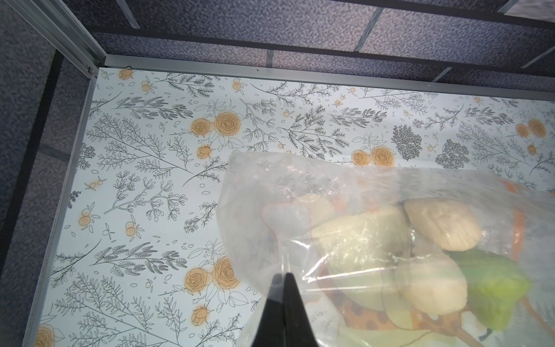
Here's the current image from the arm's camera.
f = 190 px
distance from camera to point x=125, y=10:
27.1 cm.
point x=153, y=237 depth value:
25.8 cm.
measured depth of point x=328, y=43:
32.9 cm.
